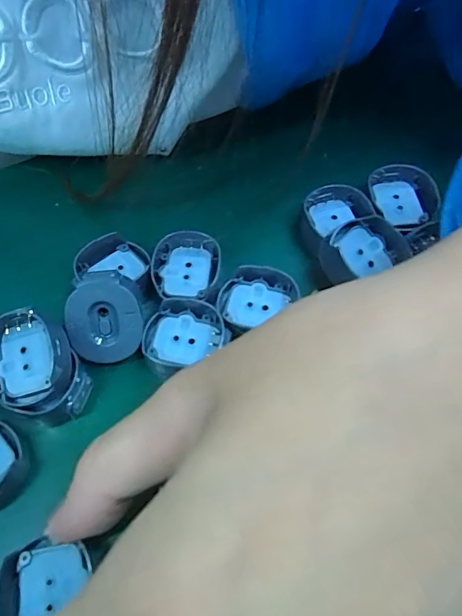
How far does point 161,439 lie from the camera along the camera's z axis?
10.7 cm

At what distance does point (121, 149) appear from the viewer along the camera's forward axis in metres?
0.19

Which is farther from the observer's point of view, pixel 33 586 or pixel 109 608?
pixel 33 586

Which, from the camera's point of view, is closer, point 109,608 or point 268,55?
point 109,608

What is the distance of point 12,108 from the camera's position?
0.558 ft

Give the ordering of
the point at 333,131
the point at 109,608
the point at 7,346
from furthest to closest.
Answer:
the point at 333,131
the point at 7,346
the point at 109,608

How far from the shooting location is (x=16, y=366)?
5.55 inches

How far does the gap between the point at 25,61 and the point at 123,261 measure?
0.09 m

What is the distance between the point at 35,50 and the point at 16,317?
101 millimetres

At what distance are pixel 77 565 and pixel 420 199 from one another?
167 millimetres

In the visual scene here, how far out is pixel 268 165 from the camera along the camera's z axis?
0.663 ft

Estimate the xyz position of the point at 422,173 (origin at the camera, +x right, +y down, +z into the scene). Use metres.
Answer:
(0.072, -0.052, 0.182)

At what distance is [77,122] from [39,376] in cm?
10.4

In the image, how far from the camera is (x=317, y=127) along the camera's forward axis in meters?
0.20

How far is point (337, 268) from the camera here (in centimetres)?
15.8

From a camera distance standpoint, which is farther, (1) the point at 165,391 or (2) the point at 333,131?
(2) the point at 333,131

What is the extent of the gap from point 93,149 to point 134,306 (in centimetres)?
8.1

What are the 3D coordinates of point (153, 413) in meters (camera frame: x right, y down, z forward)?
(-0.018, 0.024, 0.110)

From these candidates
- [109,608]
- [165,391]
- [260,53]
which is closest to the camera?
[109,608]

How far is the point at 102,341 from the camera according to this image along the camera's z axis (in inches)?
5.97

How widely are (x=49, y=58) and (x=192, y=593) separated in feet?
0.58

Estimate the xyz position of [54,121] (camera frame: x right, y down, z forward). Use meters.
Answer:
(-0.072, -0.076, 0.178)

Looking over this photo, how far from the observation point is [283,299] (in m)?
0.16
